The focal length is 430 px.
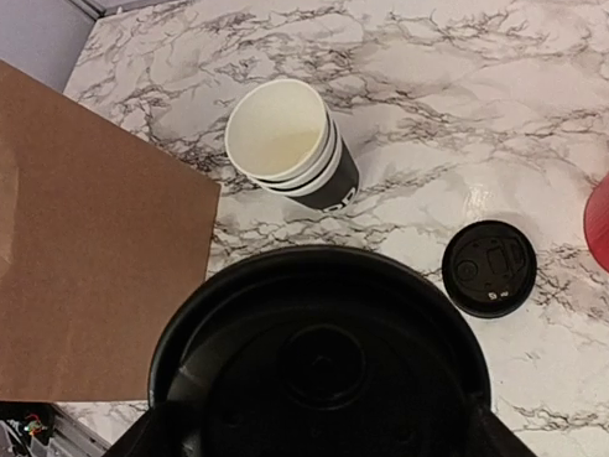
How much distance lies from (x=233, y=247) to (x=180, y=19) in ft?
1.392

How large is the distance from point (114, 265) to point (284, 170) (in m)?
0.184

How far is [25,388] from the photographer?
0.922 ft

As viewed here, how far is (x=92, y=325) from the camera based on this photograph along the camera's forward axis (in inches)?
13.58

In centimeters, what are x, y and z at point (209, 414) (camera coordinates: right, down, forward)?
(-2.2, 4.3, 9.1)

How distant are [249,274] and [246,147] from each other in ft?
0.827

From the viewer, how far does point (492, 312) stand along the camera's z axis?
0.342 metres

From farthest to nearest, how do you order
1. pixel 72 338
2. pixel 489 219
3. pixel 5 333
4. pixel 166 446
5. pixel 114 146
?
pixel 489 219 > pixel 114 146 > pixel 72 338 > pixel 5 333 > pixel 166 446

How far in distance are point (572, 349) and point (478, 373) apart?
31.2 centimetres

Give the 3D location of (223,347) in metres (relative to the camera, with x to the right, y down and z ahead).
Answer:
(-0.018, 0.026, 0.092)

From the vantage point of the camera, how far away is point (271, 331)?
9.2cm

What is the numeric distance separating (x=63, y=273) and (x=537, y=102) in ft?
1.574

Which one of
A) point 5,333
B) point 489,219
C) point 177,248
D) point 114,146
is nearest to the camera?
point 5,333

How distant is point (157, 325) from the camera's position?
42.2cm

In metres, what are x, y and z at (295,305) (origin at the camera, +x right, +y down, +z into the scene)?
(-0.002, 0.017, 0.092)

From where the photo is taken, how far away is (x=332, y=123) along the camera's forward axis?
32.7 cm

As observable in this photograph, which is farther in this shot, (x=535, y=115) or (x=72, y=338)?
(x=535, y=115)

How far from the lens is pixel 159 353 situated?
0.097 metres

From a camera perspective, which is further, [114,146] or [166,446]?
[114,146]

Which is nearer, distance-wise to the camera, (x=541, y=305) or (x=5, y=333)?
(x=5, y=333)

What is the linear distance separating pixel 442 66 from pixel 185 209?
1.075ft

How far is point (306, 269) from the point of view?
98 millimetres

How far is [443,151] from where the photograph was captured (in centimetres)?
41.8
